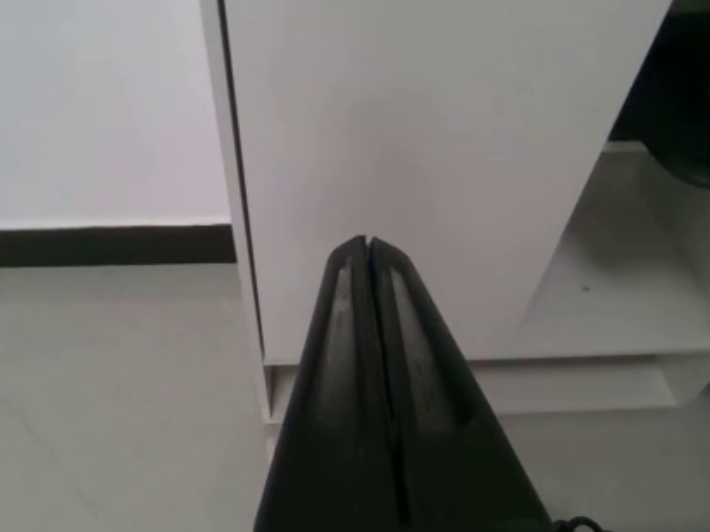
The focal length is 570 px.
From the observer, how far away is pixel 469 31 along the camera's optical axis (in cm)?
29.0

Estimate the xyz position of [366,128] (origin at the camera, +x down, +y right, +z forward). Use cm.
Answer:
(-8.0, 0.6, 33.1)

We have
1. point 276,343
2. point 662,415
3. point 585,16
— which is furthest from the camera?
point 662,415

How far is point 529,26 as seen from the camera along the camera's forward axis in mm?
289

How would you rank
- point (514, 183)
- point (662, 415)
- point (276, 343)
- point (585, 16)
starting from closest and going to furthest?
point (585, 16) < point (514, 183) < point (276, 343) < point (662, 415)

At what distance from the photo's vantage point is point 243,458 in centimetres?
55.5

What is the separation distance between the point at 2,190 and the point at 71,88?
0.528 feet

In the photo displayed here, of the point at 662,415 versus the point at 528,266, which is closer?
the point at 528,266

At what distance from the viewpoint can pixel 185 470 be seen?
0.543 meters

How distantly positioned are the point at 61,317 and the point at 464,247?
1.603 ft

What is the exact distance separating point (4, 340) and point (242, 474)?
323 millimetres

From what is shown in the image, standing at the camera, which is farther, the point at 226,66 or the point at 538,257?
the point at 538,257

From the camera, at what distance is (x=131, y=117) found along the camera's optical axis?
562 mm

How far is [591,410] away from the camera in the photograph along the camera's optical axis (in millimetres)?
617

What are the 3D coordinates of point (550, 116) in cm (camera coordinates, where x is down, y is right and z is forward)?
(-8.5, 11.0, 32.6)

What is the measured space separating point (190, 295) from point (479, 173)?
42.7cm

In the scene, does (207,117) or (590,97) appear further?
(207,117)

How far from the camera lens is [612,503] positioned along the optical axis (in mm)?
553

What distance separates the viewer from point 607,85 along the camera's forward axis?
1.021 feet

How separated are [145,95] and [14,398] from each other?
1.145ft

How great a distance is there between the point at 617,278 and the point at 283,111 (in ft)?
1.289

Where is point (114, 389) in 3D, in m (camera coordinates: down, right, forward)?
(0.134, -0.260, 0.591)

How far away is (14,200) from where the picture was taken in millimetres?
615
